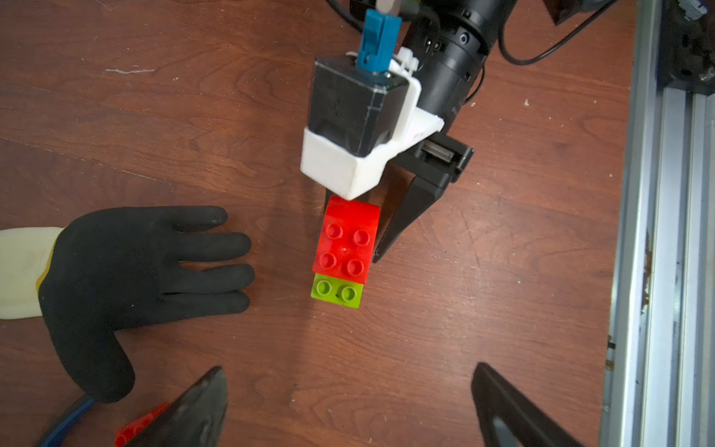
quick check: the lime brick at column 336, row 292 or pixel column 257, row 192 closer to cam?
Answer:
the lime brick at column 336, row 292
Please tell me the depth of pixel column 80, row 186 as seen from the camera. Use metres. Round it.
Answer:
0.26 metres
I'm wondering how far pixel column 645, row 389 is from the lime brick at column 336, row 292. Use metres. Round it.
Answer:
0.29 metres
Say the depth of pixel column 404, row 343. Use metres. Round it.
Answer:
0.23 metres
Estimate how far from the lens pixel column 645, row 389 is. Use metres. Round it.
Answer:
0.22 metres
Estimate the distance from the camera to pixel column 285, row 246. Use metres. Round it.
Answer:
0.24 metres
